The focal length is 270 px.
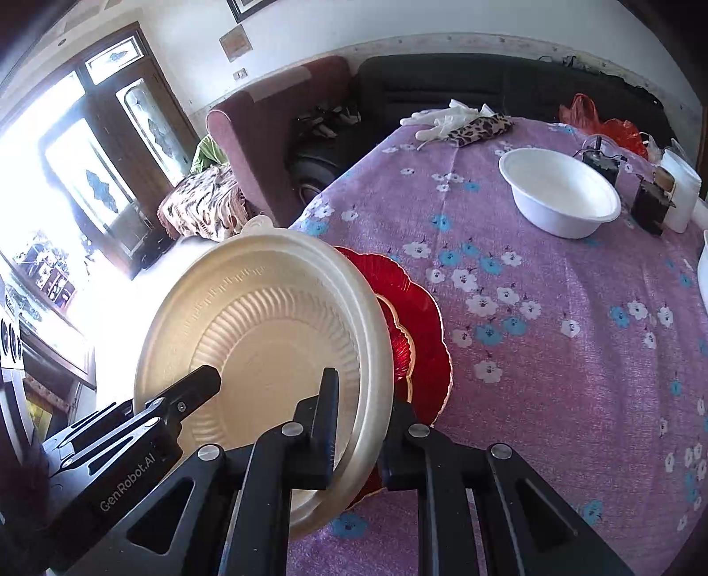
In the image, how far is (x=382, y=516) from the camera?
0.449 ft

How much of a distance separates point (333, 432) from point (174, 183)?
10.780ft

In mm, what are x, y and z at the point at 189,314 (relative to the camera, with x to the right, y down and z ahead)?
(-98, 5, 146)

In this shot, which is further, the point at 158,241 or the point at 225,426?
the point at 158,241

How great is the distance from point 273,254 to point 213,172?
2.269 m

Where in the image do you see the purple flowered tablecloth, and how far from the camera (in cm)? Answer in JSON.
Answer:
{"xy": [553, 337], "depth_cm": 17.3}

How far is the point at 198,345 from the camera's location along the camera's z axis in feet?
0.493

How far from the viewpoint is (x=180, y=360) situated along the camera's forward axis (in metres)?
0.142

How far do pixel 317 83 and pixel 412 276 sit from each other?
147.2 centimetres

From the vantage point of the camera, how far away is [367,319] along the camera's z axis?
0.090m

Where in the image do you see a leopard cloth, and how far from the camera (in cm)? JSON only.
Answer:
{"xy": [480, 126], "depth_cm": 36.0}

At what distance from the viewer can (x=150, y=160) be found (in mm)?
1947

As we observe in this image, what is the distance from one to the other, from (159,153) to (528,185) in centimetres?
323.6

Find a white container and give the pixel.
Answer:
[679,186]

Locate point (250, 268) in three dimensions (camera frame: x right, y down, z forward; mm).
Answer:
(-55, -21, 144)

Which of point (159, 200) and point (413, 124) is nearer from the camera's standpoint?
point (413, 124)

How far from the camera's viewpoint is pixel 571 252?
203mm

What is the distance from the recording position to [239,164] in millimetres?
1069

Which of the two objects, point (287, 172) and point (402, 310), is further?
point (287, 172)

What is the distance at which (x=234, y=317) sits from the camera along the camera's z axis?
6.10 inches
